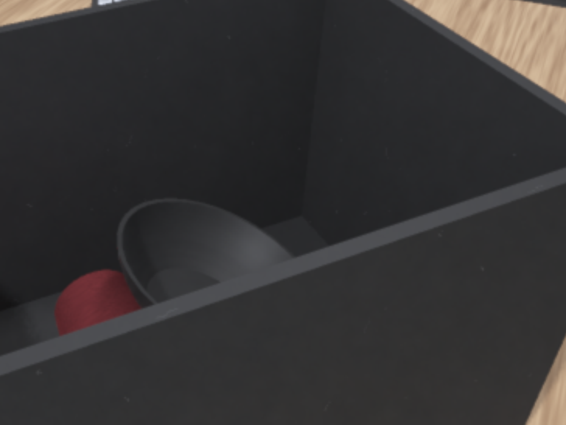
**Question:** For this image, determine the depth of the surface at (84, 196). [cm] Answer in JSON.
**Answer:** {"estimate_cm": 55.6}

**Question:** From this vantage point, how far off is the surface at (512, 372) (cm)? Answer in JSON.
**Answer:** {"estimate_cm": 46.3}

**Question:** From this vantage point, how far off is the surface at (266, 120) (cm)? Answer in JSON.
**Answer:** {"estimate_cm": 60.5}

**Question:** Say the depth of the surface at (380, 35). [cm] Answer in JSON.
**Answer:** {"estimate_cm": 52.6}

